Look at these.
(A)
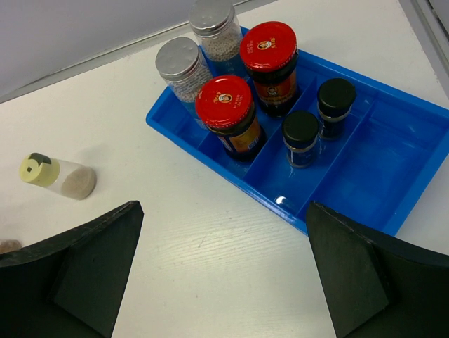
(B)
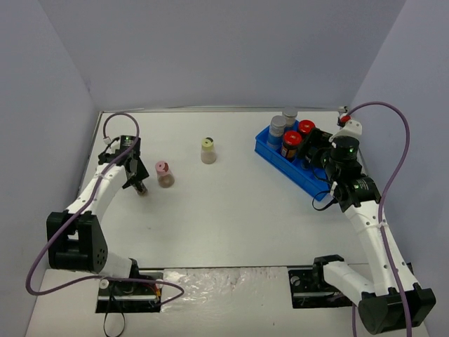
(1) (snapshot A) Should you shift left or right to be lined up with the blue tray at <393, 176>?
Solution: For the blue tray at <393, 176>, it's right.
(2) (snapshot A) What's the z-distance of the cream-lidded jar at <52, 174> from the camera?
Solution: It's about 42.4 centimeters away.
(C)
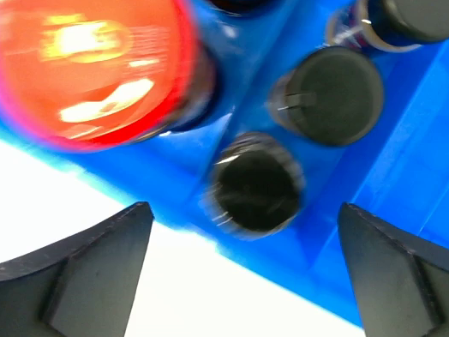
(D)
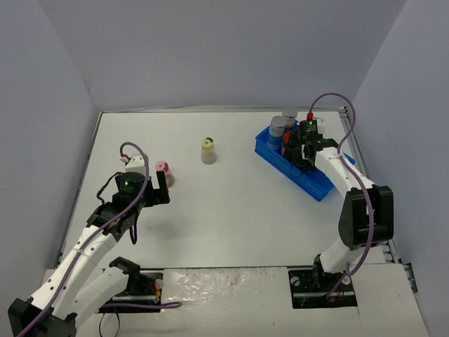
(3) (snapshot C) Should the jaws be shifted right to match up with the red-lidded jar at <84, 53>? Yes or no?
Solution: no
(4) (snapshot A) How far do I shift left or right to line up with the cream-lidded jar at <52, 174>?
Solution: Roughly 26.4 centimeters to the left.
